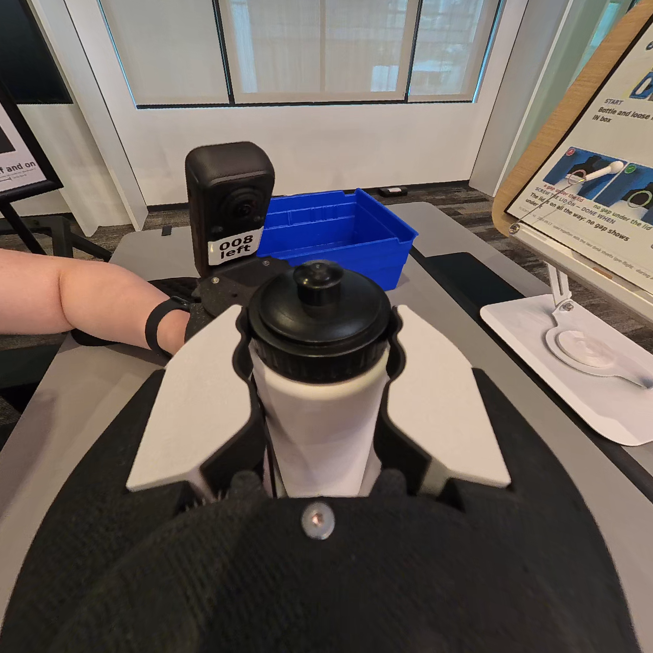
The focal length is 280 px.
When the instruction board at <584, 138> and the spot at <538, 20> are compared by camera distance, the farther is the spot at <538, 20>.
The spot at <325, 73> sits 2313 mm from the camera.
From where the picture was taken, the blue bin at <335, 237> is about 581 mm away.
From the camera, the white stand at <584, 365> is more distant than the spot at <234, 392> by 274 mm.
